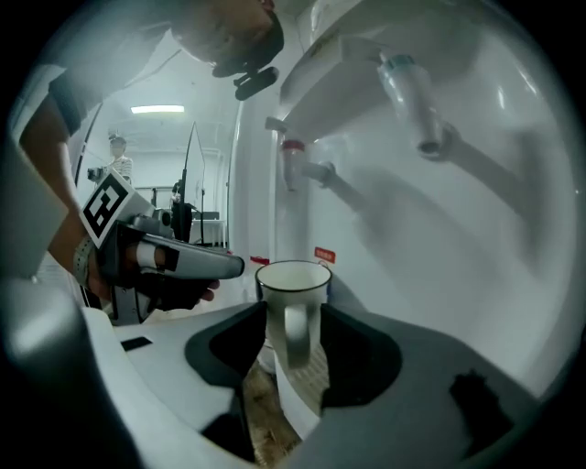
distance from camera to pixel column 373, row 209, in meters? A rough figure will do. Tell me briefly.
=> From the viewpoint of this photo, pixel column 373, row 209 is 0.10 meters away.
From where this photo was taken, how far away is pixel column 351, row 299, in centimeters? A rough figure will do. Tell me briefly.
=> From where the picture was taken, pixel column 351, row 299 is about 12 centimeters away.
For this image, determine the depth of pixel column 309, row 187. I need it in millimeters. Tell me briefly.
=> Relative to the camera, pixel column 309, row 187 sits at a depth of 168 millimeters.
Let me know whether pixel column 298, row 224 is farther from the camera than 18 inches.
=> no
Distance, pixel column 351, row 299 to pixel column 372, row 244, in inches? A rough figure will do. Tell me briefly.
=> The distance of pixel column 351, row 299 from pixel column 372, row 244 is about 2 inches.
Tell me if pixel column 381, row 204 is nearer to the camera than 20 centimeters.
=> yes
